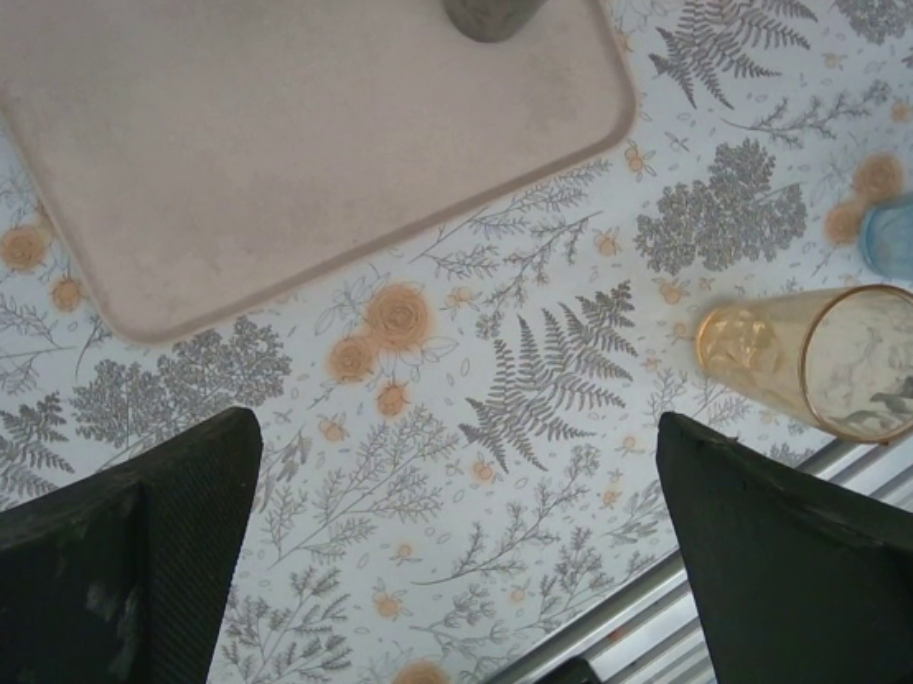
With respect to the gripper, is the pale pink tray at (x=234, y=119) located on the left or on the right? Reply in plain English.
Left.

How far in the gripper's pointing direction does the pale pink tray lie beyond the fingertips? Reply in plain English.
29.3cm or so.

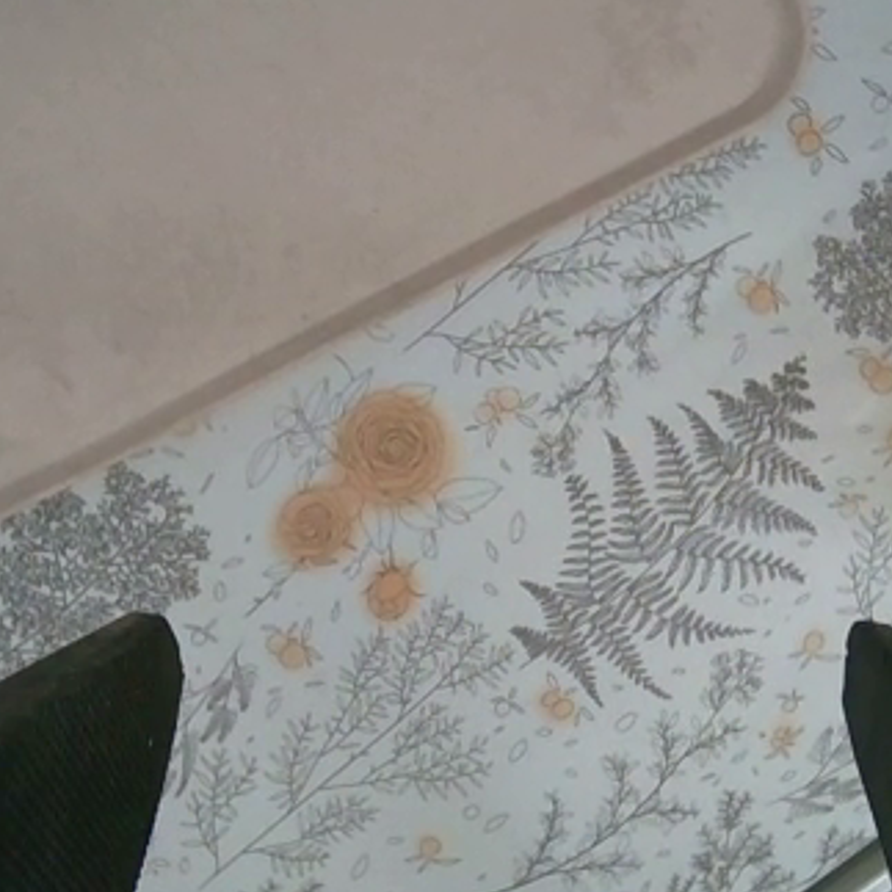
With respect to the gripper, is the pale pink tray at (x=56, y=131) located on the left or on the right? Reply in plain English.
Left.

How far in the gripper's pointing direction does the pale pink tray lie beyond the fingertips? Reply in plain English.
26.5cm or so.

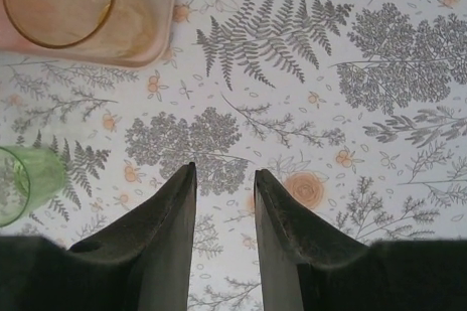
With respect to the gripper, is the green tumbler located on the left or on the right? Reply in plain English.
Left.

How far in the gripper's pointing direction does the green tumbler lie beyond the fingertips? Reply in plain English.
11.8cm or so.

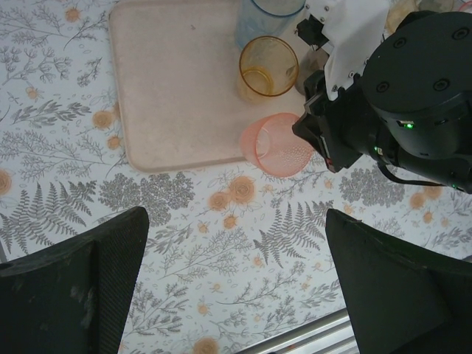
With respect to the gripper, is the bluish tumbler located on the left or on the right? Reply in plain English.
Right.

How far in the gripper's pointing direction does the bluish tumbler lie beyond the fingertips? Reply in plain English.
29.4cm or so.

